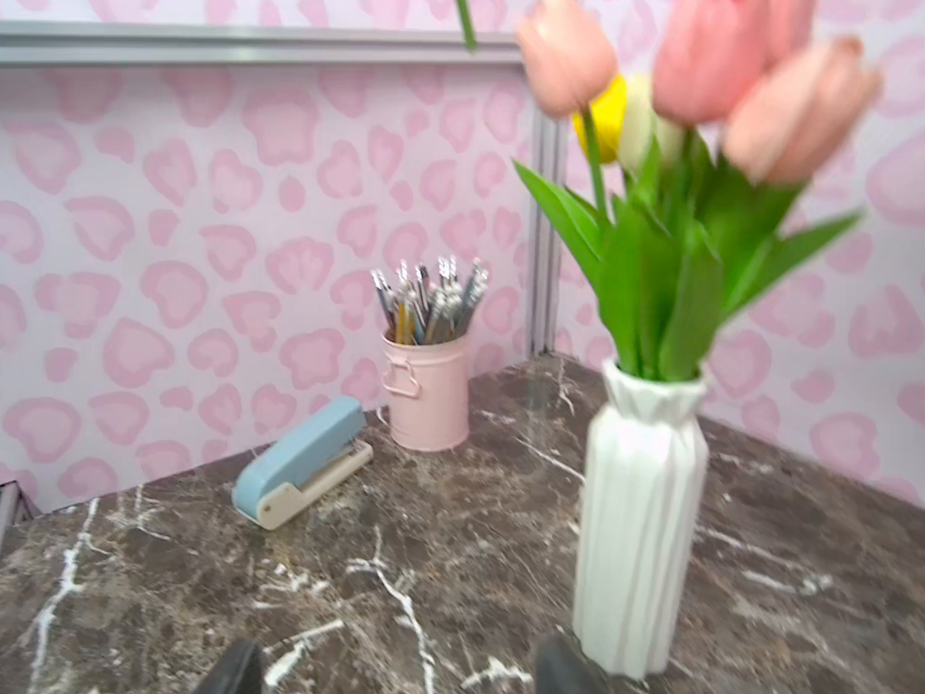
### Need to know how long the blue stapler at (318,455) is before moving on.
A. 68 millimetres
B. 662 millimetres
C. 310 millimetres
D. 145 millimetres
D

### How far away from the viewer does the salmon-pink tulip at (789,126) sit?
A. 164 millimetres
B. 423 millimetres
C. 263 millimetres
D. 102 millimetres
A

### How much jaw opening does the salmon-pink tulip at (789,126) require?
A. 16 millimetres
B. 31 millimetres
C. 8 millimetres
B

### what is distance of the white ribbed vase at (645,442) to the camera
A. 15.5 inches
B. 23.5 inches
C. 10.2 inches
C

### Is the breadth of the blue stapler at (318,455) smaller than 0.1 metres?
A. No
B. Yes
B

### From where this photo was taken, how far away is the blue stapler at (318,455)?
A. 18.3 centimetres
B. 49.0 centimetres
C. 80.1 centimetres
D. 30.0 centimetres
B

